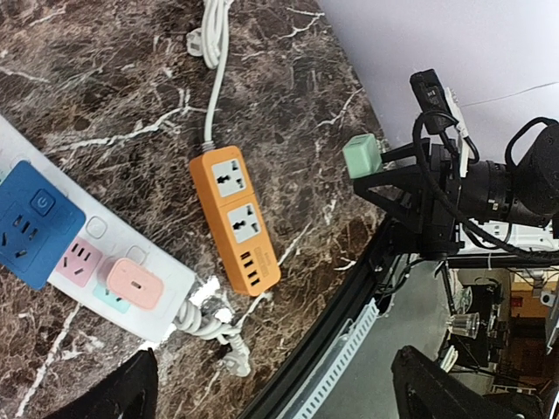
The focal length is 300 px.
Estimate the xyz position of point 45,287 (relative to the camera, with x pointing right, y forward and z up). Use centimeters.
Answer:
(-19.6, 20.3, -6.7)

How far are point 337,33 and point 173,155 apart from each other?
0.517 meters

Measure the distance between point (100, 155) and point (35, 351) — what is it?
19.2 cm

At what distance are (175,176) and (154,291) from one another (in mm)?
134

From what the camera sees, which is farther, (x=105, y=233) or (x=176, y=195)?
(x=176, y=195)

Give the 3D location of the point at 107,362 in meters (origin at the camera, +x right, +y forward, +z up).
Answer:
(-0.155, 0.229, -0.144)

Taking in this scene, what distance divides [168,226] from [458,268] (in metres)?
0.783

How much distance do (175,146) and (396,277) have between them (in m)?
0.482

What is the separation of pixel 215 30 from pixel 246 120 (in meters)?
0.119

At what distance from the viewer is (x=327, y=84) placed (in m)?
0.483

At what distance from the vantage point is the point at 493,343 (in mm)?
2799

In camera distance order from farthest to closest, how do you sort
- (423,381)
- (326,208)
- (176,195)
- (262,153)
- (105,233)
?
1. (326,208)
2. (262,153)
3. (176,195)
4. (105,233)
5. (423,381)

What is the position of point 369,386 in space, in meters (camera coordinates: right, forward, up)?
(0.187, 0.491, -0.339)

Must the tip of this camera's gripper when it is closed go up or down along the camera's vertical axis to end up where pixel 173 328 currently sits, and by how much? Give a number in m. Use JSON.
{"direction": "down", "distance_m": 0.066}

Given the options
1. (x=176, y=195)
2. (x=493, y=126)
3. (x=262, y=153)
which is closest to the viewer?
(x=176, y=195)

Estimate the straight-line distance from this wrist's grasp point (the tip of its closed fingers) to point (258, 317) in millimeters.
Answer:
268

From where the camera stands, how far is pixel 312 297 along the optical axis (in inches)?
16.14

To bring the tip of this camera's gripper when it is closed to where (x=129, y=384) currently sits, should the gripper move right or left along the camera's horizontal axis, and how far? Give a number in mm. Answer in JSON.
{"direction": "left", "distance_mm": 44}

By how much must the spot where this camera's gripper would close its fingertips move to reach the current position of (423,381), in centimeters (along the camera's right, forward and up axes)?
(4.2, -2.1, 0.3)

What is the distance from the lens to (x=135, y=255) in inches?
9.23

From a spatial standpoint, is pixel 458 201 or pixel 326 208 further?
pixel 326 208

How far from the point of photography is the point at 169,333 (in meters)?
0.275

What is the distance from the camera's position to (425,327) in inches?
26.72

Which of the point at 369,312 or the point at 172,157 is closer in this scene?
the point at 172,157

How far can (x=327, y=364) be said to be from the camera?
41.7 cm

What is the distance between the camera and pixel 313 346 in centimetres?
40.3

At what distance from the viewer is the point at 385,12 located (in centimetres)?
49.6
